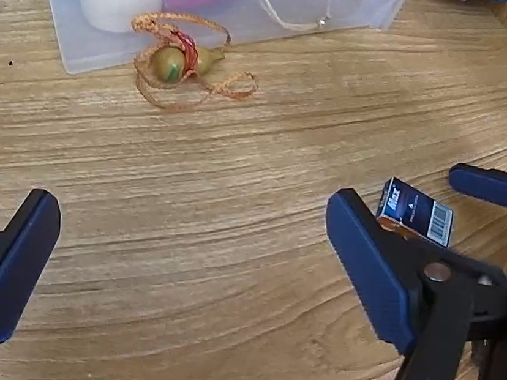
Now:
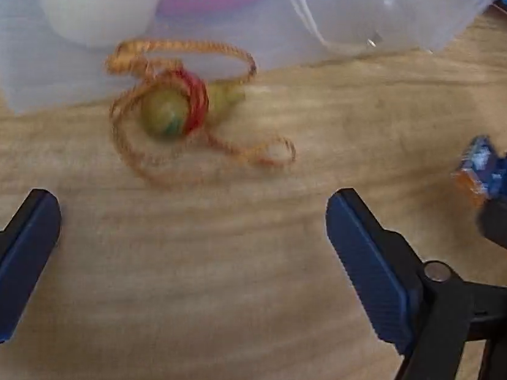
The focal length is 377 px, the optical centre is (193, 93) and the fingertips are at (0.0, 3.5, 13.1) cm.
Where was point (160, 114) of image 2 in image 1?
[166, 65]
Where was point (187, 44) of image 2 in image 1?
[180, 15]
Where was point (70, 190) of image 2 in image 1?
[108, 117]
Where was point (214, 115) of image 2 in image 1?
[203, 68]
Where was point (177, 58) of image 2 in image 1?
[174, 23]
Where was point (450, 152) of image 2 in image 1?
[399, 96]
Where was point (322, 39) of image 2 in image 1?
[281, 21]
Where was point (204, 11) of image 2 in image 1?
[194, 5]
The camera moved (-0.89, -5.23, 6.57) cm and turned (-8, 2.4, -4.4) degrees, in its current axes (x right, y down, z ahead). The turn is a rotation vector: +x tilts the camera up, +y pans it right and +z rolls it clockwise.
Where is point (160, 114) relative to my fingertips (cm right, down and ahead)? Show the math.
Match in image 1: (166, 65)
Lens distortion: small
Corrected for the turn = (166, 65) rotated by (8, -2.4, 4.4) degrees = (154, 8)
Shift in y = 8 - 114 = -106 px
Pixels from centre = 8 - 93 = -85 px
Depth = (focal length · move down - pixels from centre · move ahead) / shift = (377 · (-5.23) - (-85) · 6.57) / (-106) = (-1971.71 - (-558.45)) / (-106) = -1413.26 / (-106) = 13.3 cm
Right of the camera = (x - centre x) · depth / focal length = (160 - 193) · 13.3 / 377 = -1.2 cm
Down from the camera = (y - centre y) · depth / focal length = (114 - 93) · 13.3 / 377 = 0.7 cm
From the fingertips = (right, down, depth) - fingertips = (-1.2, 0.7, 13.3) - (0.0, 3.5, 13.1) = (-1.2, -2.8, 0.2) cm
Between the fingers? no
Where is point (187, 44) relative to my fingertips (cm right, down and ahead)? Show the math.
Match in image 1: (180, 15)
Lens distortion: small
Corrected for the turn = (180, 15) rotated by (8, -2.4, 4.4) degrees = (172, -44)
Shift in y = -44 - 44 = -88 px
Pixels from centre = -44 - 93 = -137 px
Depth = (focal length · move down - pixels from centre · move ahead) / shift = (377 · (-5.23) - (-137) · 6.57) / (-88) = (-1971.71 - (-900.09)) / (-88) = -1071.62 / (-88) = 12.2 cm
Right of the camera = (x - centre x) · depth / focal length = (187 - 193) · 12.2 / 377 = -0.2 cm
Down from the camera = (y - centre y) · depth / focal length = (44 - 93) · 12.2 / 377 = -1.6 cm
From the fingertips = (right, down, depth) - fingertips = (-0.2, -1.6, 12.2) - (0.0, 3.5, 13.1) = (-0.2, -5.1, -0.9) cm
Between the fingers? no
